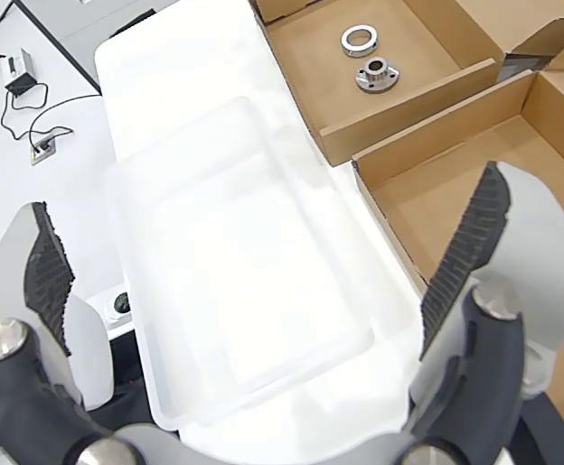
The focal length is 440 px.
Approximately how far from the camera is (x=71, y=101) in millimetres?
1896

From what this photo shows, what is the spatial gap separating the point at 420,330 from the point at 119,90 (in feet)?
1.95

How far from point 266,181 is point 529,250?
477mm

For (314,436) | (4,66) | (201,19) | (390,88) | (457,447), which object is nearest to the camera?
(457,447)

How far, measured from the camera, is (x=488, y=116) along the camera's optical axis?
472mm

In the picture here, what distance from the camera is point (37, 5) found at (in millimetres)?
957

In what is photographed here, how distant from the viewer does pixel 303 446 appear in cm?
42.3

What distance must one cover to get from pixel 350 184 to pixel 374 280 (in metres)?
0.12

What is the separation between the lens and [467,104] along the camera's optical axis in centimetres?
44.2

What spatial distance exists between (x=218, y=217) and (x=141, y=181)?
140 mm

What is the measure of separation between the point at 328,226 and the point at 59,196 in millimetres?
1504

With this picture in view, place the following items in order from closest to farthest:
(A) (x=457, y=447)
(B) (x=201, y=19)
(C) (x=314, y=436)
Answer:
1. (A) (x=457, y=447)
2. (C) (x=314, y=436)
3. (B) (x=201, y=19)

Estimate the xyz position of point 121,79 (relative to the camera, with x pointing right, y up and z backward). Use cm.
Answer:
(-28.1, 26.0, -71.7)

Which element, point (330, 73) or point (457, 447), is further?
point (330, 73)

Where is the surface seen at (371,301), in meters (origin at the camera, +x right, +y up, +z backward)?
(0.088, -0.070, -0.455)

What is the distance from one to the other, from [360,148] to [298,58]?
200 millimetres

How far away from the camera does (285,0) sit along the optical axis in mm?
638

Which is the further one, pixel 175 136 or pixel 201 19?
pixel 201 19

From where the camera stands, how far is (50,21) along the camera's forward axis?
1.00m

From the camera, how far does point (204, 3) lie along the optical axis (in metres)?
0.73

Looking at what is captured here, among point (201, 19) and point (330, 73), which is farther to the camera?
point (201, 19)

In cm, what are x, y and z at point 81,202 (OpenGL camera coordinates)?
(-76.6, 11.1, -162.4)

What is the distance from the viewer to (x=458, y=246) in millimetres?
97
